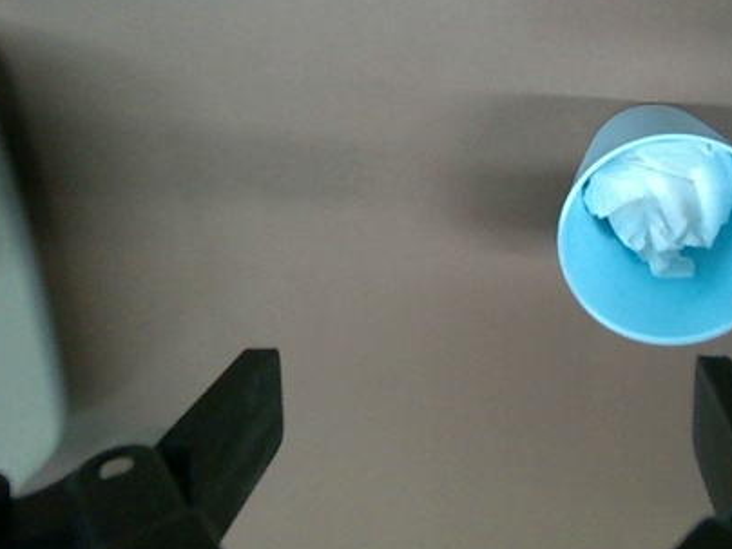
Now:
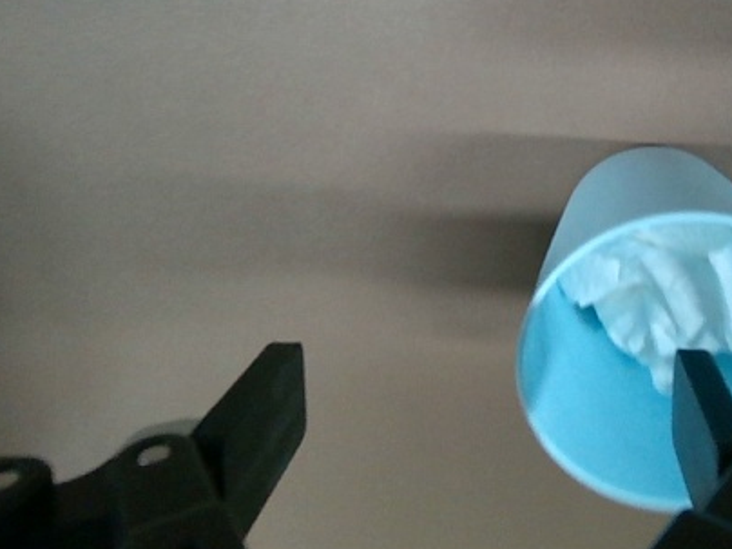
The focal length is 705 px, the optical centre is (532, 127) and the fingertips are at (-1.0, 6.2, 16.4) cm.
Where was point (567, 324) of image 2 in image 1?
[589, 231]
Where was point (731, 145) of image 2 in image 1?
[715, 105]
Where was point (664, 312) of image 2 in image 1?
[659, 218]
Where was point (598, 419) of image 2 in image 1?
[614, 291]
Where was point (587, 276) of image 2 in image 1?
[604, 194]
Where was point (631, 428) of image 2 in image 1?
[638, 299]
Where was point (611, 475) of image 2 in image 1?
[626, 323]
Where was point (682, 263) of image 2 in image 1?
[672, 182]
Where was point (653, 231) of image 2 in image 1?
[652, 160]
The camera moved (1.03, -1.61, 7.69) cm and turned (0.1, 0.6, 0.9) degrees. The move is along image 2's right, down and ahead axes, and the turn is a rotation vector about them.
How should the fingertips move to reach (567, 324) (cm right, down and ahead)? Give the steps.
In image 1: (589, 231)
Lens distortion: small
Without the rotation = (589, 231) rotated by (-0.1, -0.6, -0.9) degrees = (583, 231)
Shift in y = 231 − 324 = -93 px
Pixels from centre = 231 − 127 = 104 px
Depth = (focal length × move down − pixels from centre × move ahead) ÷ shift = (705 × (-1.61) − 104 × 7.69) ÷ (-93) = (-1135.05 − 799.76) ÷ (-93) = -1934.81 ÷ (-93) = 20.8 cm
Right of the camera = (x − centre x) × depth ÷ focal length = (567 − 532) × 20.8 ÷ 705 = 1.0 cm
Down from the camera = (y − centre y) × depth ÷ focal length = (324 − 127) × 20.8 ÷ 705 = 5.8 cm
Offset = (right, down, depth) − fingertips = (1.0, 5.8, 20.8) − (-1.0, 6.2, 16.4) = (2.0, -0.4, 4.4) cm
Between the fingers? no
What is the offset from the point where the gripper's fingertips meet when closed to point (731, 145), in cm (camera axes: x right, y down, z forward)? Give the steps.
In image 1: (715, 105)
Lens distortion: small
Without the rotation = (715, 105) rotated by (-0.1, -0.6, -0.9) degrees = (707, 103)
Shift in y = 103 − 145 = -42 px
Pixels from centre = 103 − 127 = -24 px
Depth = (focal length × move down − pixels from centre × move ahead) ÷ shift = (705 × (-1.61) − (-24) × 7.69) ÷ (-42) = (-1135.05 − (-184.56)) ÷ (-42) = -950.49 ÷ (-42) = 22.6 cm
Right of the camera = (x − centre x) × depth ÷ focal length = (731 − 532) × 22.6 ÷ 705 = 6.4 cm
Down from the camera = (y − centre y) × depth ÷ focal length = (145 − 127) × 22.6 ÷ 705 = 0.6 cm
Offset = (right, down, depth) − fingertips = (6.4, 0.6, 22.6) − (-1.0, 6.2, 16.4) = (7.4, -5.6, 6.2) cm
Between the fingers? no
